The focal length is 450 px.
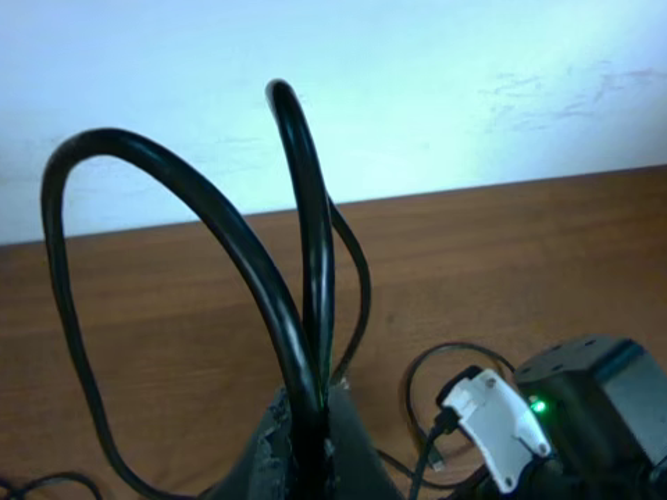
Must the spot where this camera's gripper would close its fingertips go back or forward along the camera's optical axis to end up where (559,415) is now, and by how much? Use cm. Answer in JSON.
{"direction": "forward", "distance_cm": 15.2}

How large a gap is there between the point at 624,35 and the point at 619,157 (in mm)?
247

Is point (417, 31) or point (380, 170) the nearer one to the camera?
point (417, 31)

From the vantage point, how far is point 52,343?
55.3 centimetres

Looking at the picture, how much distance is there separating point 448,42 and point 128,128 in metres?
0.376

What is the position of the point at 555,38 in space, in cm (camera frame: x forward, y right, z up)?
(52.4, 25.5, 24.4)

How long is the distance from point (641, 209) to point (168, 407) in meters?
0.744

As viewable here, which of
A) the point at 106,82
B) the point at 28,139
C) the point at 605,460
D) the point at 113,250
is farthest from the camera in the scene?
the point at 113,250

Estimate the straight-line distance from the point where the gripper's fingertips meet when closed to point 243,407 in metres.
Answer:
0.462

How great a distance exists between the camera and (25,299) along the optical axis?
1.923 ft

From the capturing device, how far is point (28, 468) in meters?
0.474

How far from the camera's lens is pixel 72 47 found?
1.405ft

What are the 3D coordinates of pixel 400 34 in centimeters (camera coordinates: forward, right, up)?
(48.3, 7.2, 23.1)

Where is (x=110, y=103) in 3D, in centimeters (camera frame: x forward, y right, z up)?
(48.5, -24.5, 16.1)

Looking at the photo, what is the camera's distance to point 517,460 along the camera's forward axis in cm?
30.8

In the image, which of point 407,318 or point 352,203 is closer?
point 407,318

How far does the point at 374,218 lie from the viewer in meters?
0.683

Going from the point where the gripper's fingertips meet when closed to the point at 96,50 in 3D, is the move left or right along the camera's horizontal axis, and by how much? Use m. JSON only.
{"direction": "left", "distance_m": 0.230}

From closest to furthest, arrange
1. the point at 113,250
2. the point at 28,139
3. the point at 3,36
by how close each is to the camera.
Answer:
the point at 3,36, the point at 28,139, the point at 113,250

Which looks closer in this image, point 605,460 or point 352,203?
point 605,460

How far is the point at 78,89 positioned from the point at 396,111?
1.195 ft

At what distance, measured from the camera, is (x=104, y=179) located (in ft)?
1.879

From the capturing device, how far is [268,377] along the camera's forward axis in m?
0.542

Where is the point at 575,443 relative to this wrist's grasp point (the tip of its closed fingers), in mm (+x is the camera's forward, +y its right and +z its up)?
(148, 134, -70)

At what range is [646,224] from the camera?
697mm

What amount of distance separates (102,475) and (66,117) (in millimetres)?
394

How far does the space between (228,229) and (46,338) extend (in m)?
0.601
